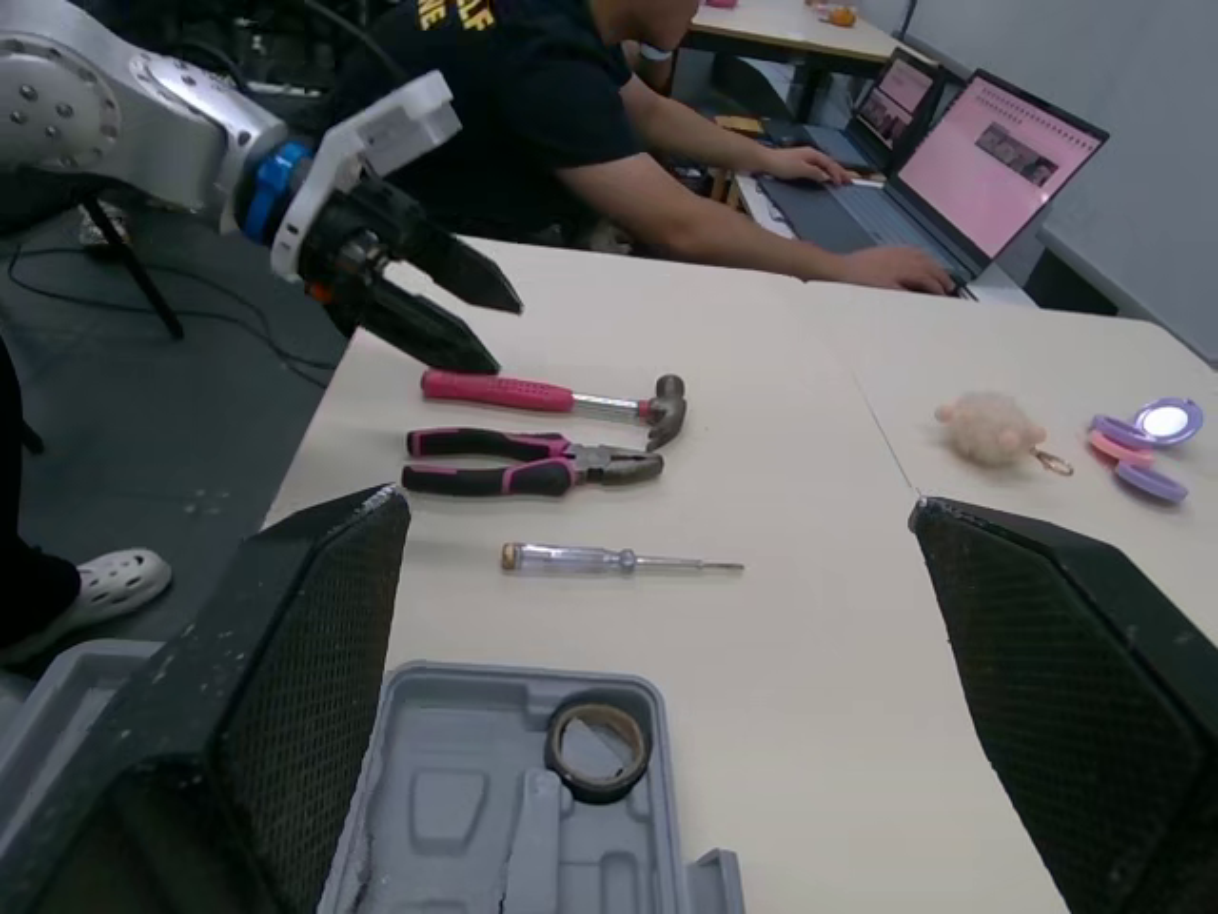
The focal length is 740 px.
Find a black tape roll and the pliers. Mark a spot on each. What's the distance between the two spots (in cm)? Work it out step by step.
Black tape roll: pixel (598, 791), depth ≈ 28.2 cm
Pliers: pixel (556, 465), depth ≈ 42.9 cm
Difference in the image plane ≈ 12.6 cm
Depth difference = 42.9 - 28.2 = 14.7 cm
Straight-line distance = √(difference in the image plane² + depth difference²) = √(12.6² + 14.7²) = 19.4 cm
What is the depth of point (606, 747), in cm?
30.3
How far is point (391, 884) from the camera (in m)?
0.255
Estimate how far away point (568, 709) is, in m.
0.309
